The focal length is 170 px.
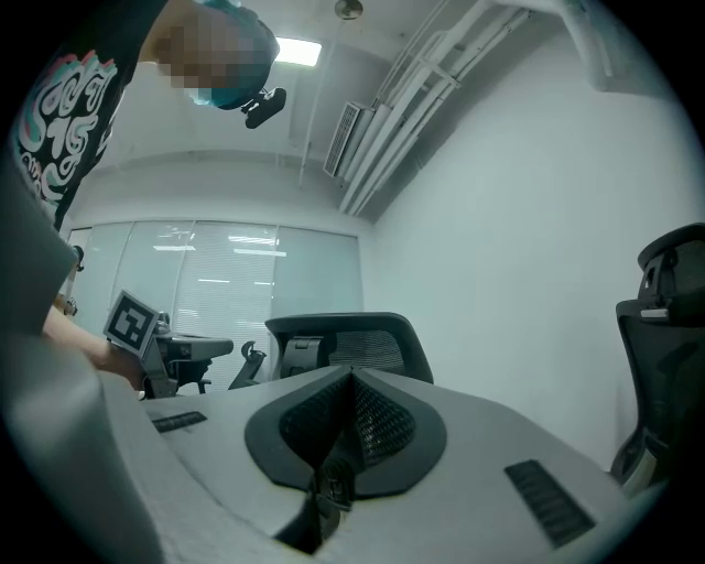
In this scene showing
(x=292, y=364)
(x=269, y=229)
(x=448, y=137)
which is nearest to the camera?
(x=292, y=364)

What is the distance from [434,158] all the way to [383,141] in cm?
51.5

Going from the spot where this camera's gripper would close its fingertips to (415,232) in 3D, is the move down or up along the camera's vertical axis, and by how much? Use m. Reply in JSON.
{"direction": "up", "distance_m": 0.540}

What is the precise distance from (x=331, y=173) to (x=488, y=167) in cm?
158.8

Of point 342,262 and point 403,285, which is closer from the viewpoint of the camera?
point 403,285

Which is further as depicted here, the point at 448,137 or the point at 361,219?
the point at 361,219

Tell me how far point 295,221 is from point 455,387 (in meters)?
2.367

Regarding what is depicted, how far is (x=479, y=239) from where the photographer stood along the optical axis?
98.1 cm

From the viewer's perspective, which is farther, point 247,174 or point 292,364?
point 247,174

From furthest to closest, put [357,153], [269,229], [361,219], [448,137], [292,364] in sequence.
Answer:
[361,219] > [269,229] > [357,153] > [448,137] > [292,364]

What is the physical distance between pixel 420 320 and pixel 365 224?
5.129 ft

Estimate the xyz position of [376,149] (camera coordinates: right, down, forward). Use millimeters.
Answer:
(218, -1288, 1372)

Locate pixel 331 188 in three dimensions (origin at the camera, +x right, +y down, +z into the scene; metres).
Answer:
(-0.345, -1.395, 2.322)

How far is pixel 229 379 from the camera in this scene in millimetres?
1260

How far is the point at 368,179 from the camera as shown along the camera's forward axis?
5.783 feet

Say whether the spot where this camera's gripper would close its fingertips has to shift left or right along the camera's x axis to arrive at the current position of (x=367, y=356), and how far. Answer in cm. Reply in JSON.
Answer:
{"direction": "right", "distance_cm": 2.7}

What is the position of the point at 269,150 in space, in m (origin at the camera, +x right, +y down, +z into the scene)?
(-1.097, -1.700, 1.699)

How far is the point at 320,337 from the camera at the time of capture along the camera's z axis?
0.217m

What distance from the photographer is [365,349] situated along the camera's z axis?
0.231 meters

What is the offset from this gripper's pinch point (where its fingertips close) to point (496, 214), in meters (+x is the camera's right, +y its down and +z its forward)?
(0.941, -0.491, 0.746)

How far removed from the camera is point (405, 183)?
1727mm

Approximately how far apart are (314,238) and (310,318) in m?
1.931

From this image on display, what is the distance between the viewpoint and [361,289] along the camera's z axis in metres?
2.075

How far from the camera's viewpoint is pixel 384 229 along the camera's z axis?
2137 millimetres

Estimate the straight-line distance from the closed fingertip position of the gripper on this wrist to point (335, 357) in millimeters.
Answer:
139

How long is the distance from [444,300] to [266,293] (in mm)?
1695

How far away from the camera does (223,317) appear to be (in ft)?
4.542
